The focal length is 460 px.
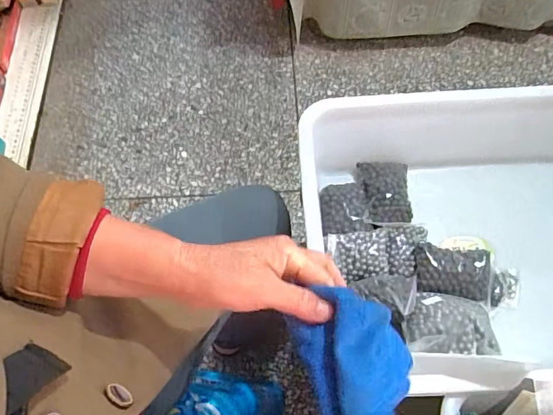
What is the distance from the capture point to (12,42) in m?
1.144

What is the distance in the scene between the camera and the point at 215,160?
47.92 inches

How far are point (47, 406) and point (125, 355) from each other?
109 millimetres

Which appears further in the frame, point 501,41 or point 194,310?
point 501,41

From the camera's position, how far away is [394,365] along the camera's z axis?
0.347m

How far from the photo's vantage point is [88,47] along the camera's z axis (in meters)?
1.376

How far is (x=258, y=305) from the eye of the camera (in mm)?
345

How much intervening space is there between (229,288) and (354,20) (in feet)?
3.676

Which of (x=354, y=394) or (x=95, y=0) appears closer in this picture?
(x=354, y=394)

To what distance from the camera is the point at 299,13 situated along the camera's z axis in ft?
4.378

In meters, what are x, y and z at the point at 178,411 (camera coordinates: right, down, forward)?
(-0.113, 0.235, 0.525)

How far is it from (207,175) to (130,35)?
573 mm

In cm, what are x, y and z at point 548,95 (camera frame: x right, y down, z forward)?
(35.5, -14.6, 60.6)

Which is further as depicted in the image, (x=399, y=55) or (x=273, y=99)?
(x=399, y=55)

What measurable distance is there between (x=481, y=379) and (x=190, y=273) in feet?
0.979

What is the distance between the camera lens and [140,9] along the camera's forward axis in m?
1.454

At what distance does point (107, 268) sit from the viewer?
34.9cm

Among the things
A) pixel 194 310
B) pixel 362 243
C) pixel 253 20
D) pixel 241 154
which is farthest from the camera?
pixel 253 20

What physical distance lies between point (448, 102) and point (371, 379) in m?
0.408

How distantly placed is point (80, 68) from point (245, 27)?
0.510m

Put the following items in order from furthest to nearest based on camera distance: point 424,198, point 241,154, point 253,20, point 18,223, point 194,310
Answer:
point 253,20
point 241,154
point 424,198
point 194,310
point 18,223

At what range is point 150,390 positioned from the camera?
0.382 m

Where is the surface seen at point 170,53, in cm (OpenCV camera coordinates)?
(-32.4, -46.9, 138.7)
